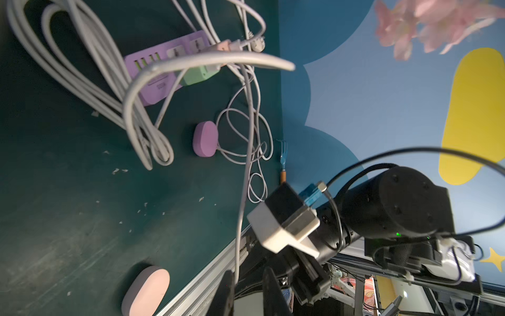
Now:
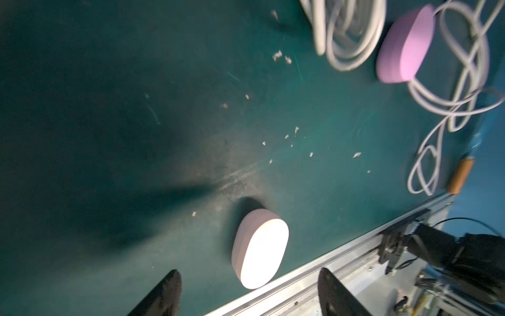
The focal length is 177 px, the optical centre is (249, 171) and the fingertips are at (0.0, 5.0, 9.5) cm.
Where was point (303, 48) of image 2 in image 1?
[135, 160]
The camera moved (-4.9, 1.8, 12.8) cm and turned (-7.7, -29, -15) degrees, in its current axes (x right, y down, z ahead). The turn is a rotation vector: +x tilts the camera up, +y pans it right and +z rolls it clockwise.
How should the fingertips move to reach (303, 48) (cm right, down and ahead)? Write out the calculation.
In image 1: (135, 160)
Lens distortion: small, but non-square pixels can throw off triangulation
Depth by eye ≈ 13.2 cm
Right of the camera ≈ 4.1 cm
Down from the camera ≈ -8.6 cm
From the fingertips = (right, down, depth) − fingertips = (4.1, -8.6, 13.2) − (0.0, 5.0, 9.5) = (4.1, -13.6, 3.7) cm
Between the fingers? no
